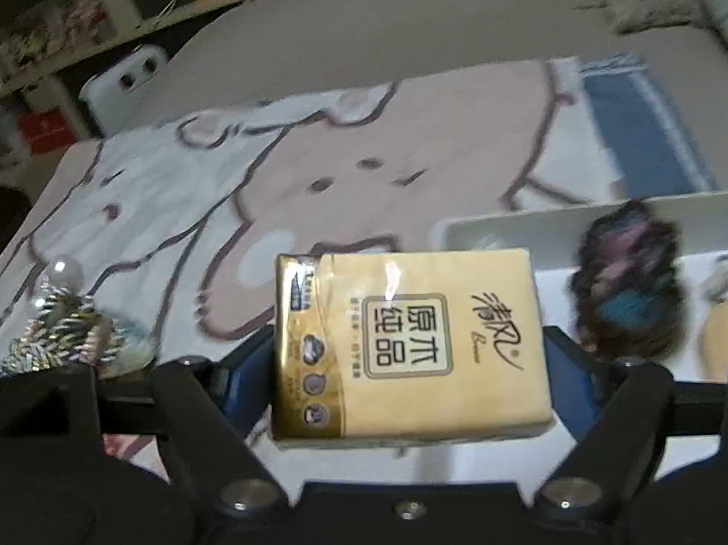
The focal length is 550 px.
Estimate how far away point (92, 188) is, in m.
0.620
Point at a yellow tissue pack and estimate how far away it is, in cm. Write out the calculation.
Position in the image: (393, 349)
Edges: (276, 351), (542, 344)
Size in pixels = sqrt((542 - 276)^2 + (351 - 344)^2) = 266 px
Real size: about 6.2 cm
Distance from the camera = focal length * real size / size in pixels = 550 * 6.2 / 266 = 12.8 cm
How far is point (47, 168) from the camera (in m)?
1.345
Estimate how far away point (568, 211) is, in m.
0.341
